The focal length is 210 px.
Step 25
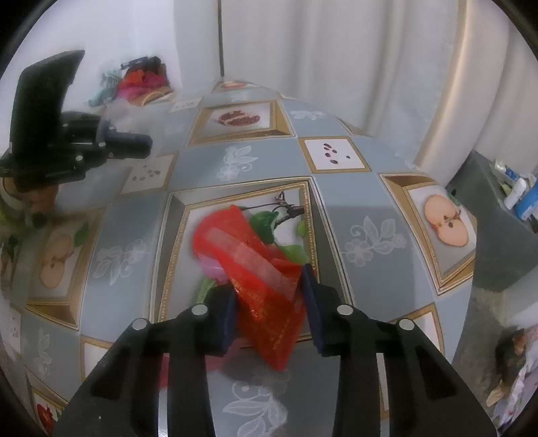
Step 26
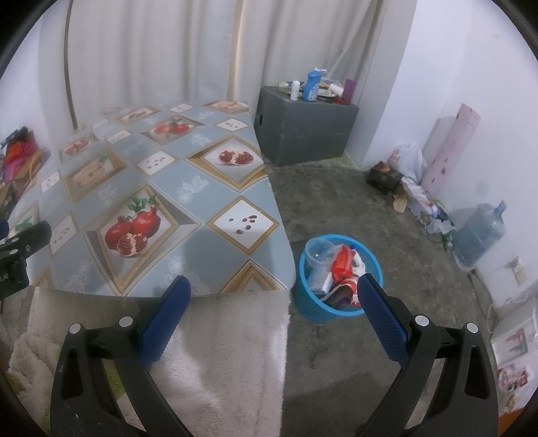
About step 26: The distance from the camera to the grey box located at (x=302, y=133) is 105.8 centimeters.
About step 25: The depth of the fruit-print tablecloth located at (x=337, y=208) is 16.5 centimeters.
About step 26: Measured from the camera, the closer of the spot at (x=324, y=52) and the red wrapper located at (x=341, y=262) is the red wrapper located at (x=341, y=262).
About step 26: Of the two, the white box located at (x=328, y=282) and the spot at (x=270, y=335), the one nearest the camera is the spot at (x=270, y=335).
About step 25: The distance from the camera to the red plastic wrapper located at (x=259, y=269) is 11.4 centimeters.
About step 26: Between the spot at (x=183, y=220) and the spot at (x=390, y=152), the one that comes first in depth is the spot at (x=183, y=220).
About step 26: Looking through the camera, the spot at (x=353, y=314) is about 46.0 centimeters away.
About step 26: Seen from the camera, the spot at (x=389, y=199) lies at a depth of 111.6 centimeters.
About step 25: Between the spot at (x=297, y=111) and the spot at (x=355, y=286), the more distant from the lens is the spot at (x=297, y=111).
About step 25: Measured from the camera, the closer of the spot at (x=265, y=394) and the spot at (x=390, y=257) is the spot at (x=265, y=394).
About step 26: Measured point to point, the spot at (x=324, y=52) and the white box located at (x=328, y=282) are 136.3 centimeters apart.
